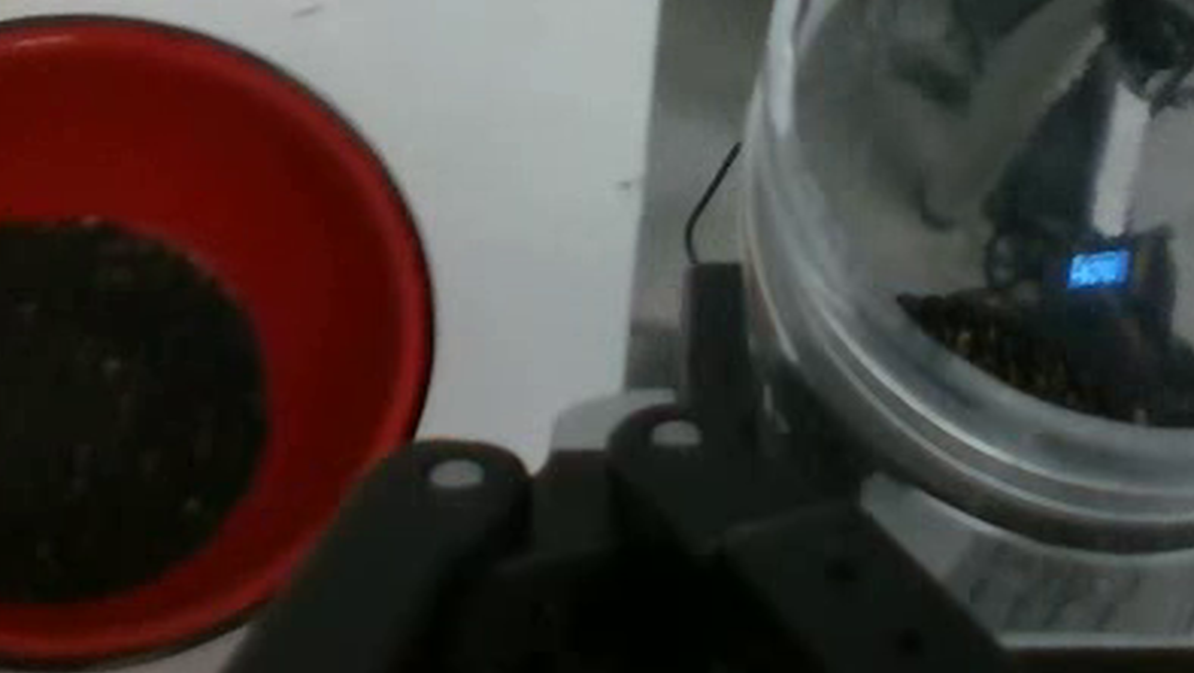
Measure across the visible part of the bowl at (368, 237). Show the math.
Real size ~ 15.1 cm
Edges: (95, 19), (95, 662)
Size in pixels = 662 - 19 = 643 px
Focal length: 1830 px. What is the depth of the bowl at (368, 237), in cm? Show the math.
Depth = focal length * real size / size in pixels = 1830 * 15.1 / 643 = 43.0 cm
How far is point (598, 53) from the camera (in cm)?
55.1
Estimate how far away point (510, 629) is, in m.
0.136
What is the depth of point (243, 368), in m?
0.468
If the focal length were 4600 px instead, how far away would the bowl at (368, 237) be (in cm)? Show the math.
Depth = focal length * real size / size in pixels = 4600 * 15.1 / 643 = 108.0 cm
